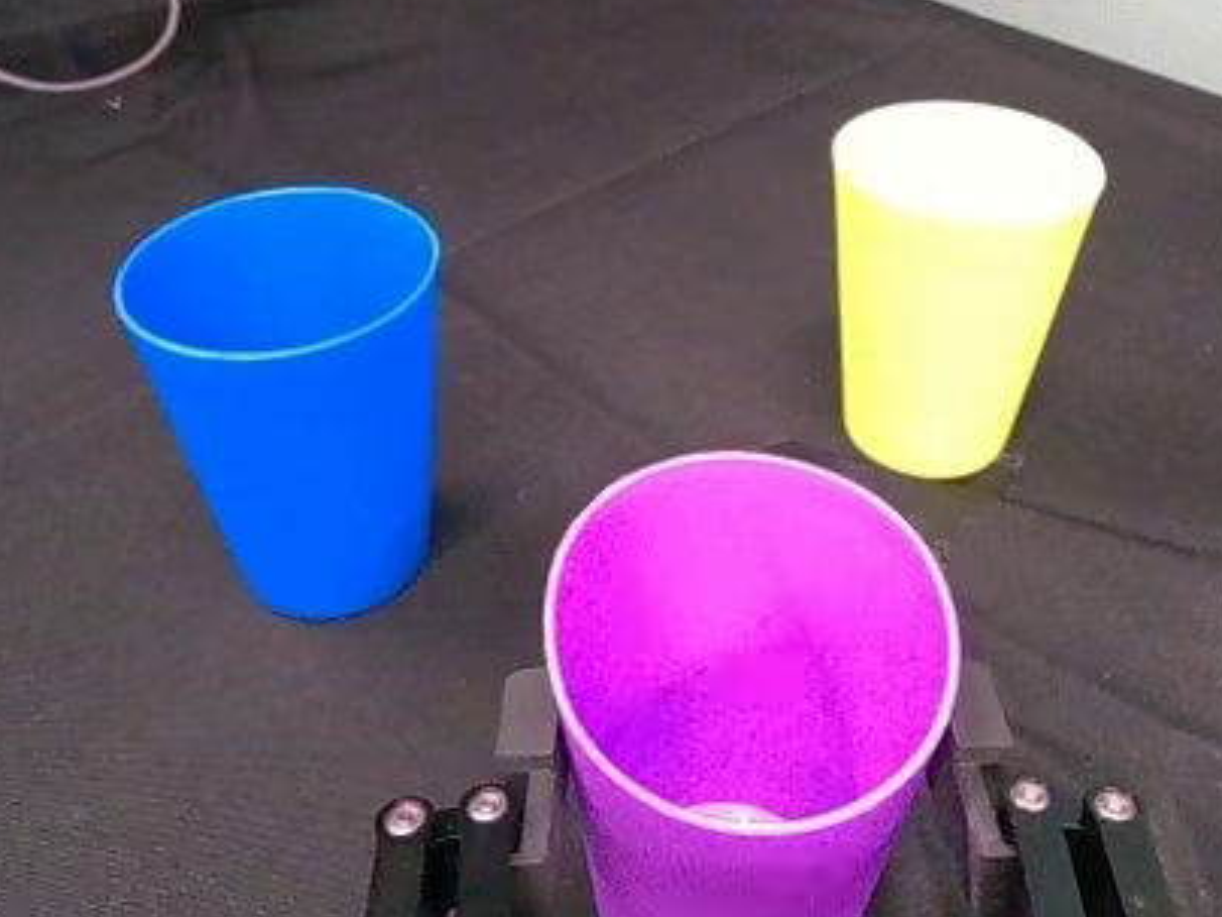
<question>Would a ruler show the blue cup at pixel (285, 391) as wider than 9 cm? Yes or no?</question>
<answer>no</answer>
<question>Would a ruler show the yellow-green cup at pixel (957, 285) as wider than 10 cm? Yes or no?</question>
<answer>no</answer>
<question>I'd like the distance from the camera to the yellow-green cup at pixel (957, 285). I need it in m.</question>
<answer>I'd say 0.268 m.</answer>
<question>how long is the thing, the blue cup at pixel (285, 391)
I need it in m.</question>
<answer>Probably 0.094 m.</answer>
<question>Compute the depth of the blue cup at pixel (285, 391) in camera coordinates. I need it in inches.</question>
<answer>Maybe 8.6 in.</answer>
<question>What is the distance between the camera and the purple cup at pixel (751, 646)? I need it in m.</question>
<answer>About 0.192 m.</answer>
